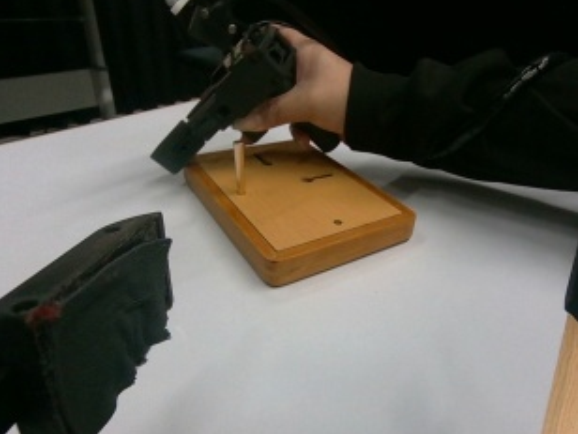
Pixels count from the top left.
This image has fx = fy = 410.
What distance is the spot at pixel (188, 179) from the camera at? 13.8 inches
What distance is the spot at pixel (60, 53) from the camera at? 64.4 inches
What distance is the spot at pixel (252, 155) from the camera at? 14.9 inches
